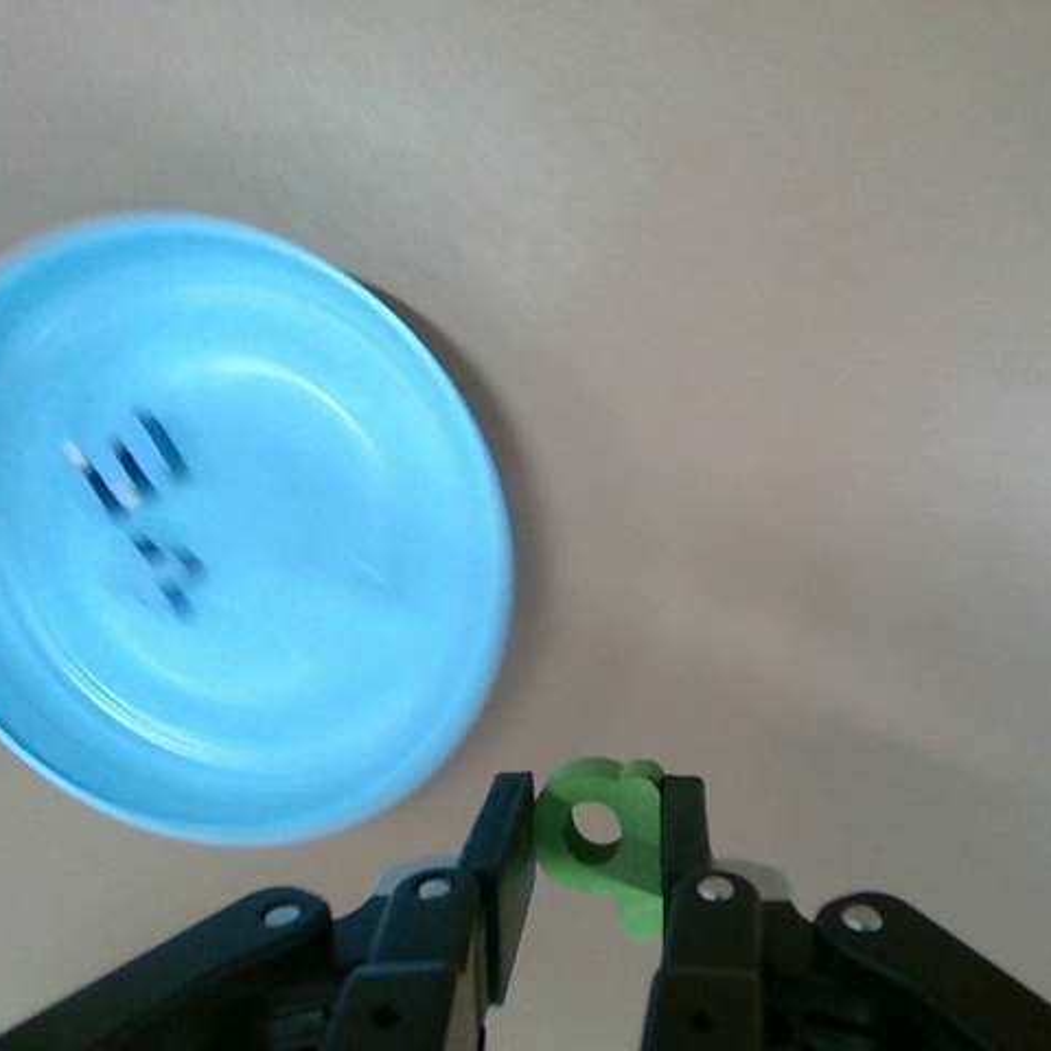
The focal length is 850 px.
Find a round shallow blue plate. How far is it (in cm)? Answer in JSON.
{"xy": [226, 535], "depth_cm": 28.5}
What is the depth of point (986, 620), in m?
0.281
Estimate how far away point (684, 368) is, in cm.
27.0
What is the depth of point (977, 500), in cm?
27.3
